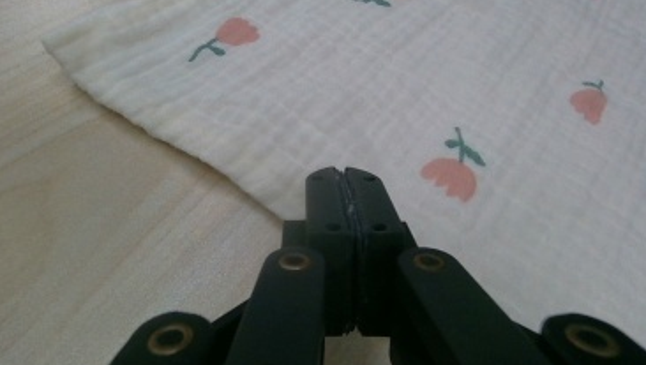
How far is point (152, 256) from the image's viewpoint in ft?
0.339

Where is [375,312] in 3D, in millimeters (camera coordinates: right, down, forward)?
(10, 26, 79)

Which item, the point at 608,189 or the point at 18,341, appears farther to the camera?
the point at 608,189

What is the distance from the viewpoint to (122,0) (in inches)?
5.61

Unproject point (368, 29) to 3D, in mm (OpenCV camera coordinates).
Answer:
(19, -65, 161)

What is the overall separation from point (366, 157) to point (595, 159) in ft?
0.304

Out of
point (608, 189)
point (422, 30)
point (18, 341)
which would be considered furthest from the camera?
point (422, 30)

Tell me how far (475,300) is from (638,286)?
104 millimetres

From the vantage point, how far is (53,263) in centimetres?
9.7

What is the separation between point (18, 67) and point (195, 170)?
0.230 feet

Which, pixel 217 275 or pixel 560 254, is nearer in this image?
pixel 217 275

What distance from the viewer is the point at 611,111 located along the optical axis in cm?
16.7

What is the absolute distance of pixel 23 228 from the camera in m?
0.099

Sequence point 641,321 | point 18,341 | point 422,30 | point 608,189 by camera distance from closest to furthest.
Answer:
1. point 18,341
2. point 641,321
3. point 608,189
4. point 422,30

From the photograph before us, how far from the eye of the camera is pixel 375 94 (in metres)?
0.145

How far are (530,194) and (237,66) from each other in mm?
115

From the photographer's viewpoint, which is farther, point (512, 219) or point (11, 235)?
point (512, 219)

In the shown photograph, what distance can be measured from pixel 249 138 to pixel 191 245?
4.0 centimetres

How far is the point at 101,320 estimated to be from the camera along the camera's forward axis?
0.094 m

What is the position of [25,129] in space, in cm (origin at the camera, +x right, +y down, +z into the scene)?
(-9.1, -1.6, 11.1)

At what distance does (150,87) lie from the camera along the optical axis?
0.416ft

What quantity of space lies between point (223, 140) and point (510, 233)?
100 mm

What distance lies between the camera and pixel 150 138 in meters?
0.119
